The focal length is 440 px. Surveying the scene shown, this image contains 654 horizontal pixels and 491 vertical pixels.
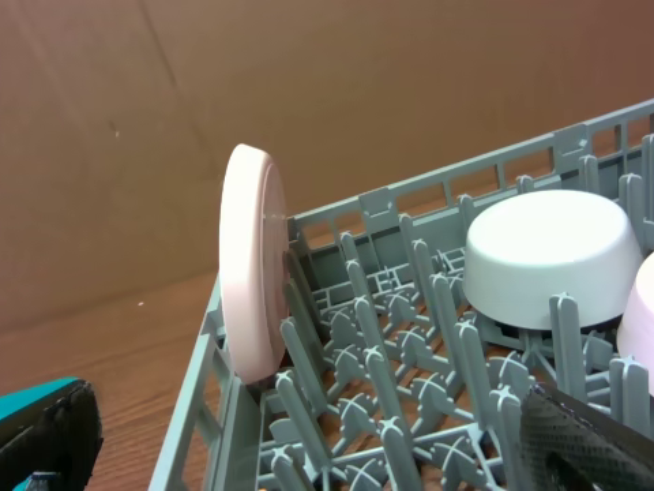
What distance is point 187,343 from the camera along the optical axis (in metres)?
0.499

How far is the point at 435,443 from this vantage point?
0.869 ft

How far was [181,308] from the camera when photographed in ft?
1.892

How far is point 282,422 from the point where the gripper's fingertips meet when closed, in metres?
0.225

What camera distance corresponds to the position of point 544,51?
546mm

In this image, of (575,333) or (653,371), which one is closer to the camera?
(653,371)

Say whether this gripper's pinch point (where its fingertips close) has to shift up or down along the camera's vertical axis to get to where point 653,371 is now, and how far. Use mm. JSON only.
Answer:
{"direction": "down", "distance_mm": 26}

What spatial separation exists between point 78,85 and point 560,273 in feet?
1.847

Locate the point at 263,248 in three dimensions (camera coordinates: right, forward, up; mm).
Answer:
(-39, 273, -2)

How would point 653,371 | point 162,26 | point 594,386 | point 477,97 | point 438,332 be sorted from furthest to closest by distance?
point 477,97 → point 162,26 → point 438,332 → point 594,386 → point 653,371

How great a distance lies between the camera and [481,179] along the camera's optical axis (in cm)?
43.9

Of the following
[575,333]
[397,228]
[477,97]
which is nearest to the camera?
[575,333]

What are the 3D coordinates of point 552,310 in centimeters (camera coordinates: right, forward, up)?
(12.3, 24.6, -3.5)

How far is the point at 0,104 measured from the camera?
538 mm

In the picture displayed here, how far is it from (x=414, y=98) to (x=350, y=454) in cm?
43.4

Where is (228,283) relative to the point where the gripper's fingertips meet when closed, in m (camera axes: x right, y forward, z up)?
(-0.055, 0.167, 0.012)

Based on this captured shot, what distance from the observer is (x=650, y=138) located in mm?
365

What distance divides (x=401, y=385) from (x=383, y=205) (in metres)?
0.174

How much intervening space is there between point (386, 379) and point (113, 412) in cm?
31.3

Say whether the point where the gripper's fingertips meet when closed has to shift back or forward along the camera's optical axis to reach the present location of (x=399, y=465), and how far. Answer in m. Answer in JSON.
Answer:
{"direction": "forward", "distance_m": 0.109}

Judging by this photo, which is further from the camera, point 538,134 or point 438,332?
point 538,134

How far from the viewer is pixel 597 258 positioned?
0.870ft

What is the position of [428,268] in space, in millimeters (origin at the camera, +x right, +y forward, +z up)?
(77, 341, -17)

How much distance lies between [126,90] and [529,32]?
19.56 inches

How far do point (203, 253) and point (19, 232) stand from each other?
0.874 ft

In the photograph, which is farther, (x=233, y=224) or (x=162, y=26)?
(x=162, y=26)

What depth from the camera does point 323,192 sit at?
609mm
